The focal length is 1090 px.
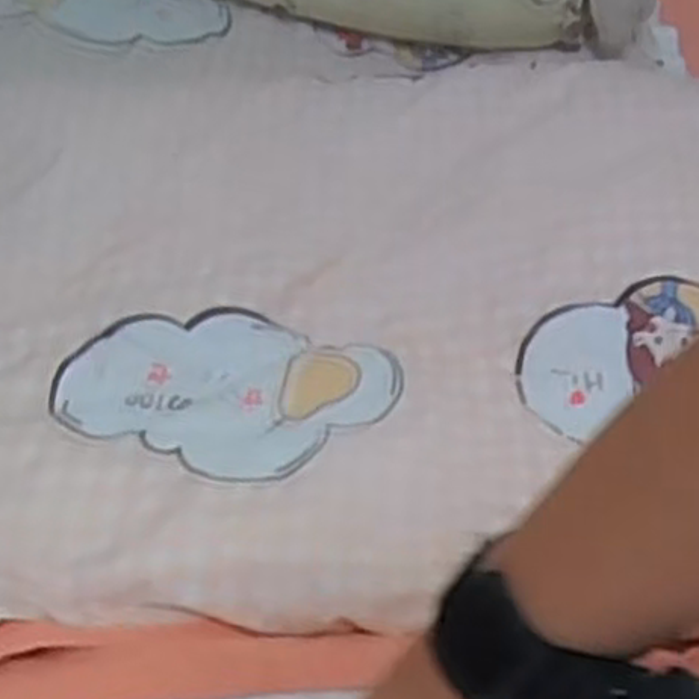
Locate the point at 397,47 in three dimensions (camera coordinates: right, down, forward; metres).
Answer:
(0.045, -0.289, 1.020)

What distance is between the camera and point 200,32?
3.370ft

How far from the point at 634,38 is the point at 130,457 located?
65.0 centimetres

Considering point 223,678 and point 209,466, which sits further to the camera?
point 209,466

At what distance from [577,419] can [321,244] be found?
0.745 feet

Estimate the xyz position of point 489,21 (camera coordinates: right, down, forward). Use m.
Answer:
(0.128, -0.301, 0.969)

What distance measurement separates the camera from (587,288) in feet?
2.497

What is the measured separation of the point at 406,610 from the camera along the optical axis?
614mm

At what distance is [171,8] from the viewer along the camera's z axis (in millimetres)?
1035

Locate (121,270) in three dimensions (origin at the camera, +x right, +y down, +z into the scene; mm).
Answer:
(-164, -58, 796)

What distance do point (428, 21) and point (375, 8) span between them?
0.052 meters

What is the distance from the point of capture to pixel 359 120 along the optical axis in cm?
86.0

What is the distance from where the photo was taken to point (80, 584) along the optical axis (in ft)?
2.024

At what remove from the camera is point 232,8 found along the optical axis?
1054 mm

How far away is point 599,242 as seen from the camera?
2.528 ft

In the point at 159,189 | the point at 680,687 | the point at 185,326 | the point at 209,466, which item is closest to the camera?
the point at 680,687

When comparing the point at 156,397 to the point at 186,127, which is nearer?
the point at 156,397

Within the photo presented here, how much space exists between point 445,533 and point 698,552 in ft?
1.031

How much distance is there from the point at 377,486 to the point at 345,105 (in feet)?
1.205

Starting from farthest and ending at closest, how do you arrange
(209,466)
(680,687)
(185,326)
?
(185,326), (209,466), (680,687)

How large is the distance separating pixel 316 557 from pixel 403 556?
0.048 m

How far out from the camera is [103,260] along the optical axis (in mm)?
800

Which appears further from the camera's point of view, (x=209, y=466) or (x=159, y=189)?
(x=159, y=189)
